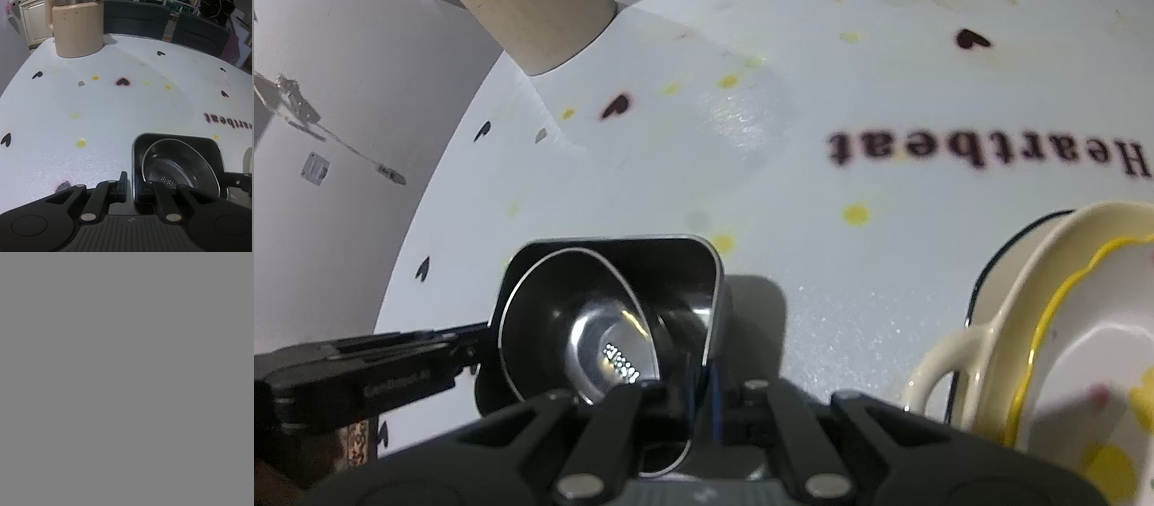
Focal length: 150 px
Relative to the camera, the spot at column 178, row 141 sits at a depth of 17.1 centimeters.
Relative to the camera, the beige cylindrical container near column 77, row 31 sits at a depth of 27.6 centimeters.
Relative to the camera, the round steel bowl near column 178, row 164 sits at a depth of 18.1 centimeters.
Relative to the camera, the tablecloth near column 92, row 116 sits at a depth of 23.9 centimeters.
